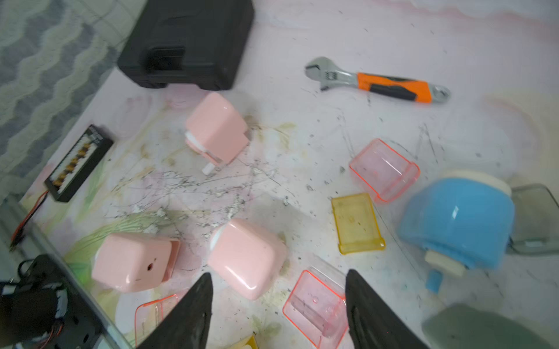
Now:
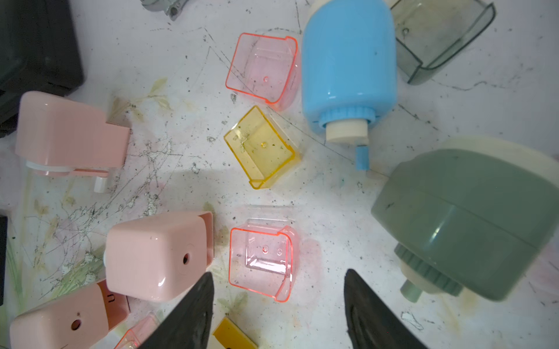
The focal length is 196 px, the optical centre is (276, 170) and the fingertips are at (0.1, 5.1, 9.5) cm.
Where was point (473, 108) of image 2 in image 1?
[539, 300]
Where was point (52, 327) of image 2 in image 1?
[141, 259]
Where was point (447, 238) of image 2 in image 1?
out of view
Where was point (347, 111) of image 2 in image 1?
[451, 252]
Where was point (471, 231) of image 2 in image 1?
out of view
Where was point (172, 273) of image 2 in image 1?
[264, 284]
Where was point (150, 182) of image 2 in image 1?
[244, 188]
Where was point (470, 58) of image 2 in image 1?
[550, 260]
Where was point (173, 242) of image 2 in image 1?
[274, 262]
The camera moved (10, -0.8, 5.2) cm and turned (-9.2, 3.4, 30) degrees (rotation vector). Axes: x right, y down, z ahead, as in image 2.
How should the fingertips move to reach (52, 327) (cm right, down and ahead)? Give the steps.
In image 1: (141, 259)
Lens distortion: small
With the camera's turn undone = (141, 259) rotated by (9.2, -3.4, -30) degrees = (189, 281)
Parallax in x = 189 - 52 = 137 px
Pixels from centre = 189 - 276 = -87 px
Depth = (focal length × move right - pixels from centre × move ahead) / parallax = (196 × 10 - (-87) × 5.2) / 137 = (1960 - (-452.4)) / 137 = 2412.4 / 137 = 17.6 cm
Right of the camera ≈ -20.2 cm
Down from the camera ≈ 13.2 cm
Offset = (right, down, depth) - fingertips = (-20.2, 13.2, 17.6) - (0.1, 5.1, 9.5) = (-20.3, 8.1, 8.1) cm
Would closing now pinch that exact spot? no
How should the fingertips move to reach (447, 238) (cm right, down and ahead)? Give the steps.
In image 1: out of view, so can't triangulate
Depth ≈ 9.3 cm
Right of the camera ≈ 8.1 cm
Down from the camera ≈ 3.0 cm
Offset = (right, down, depth) - fingertips = (8.1, 3.0, 9.3) - (0.1, 5.1, 9.5) = (8.0, -2.1, -0.2) cm
Would closing now pinch that exact spot? no
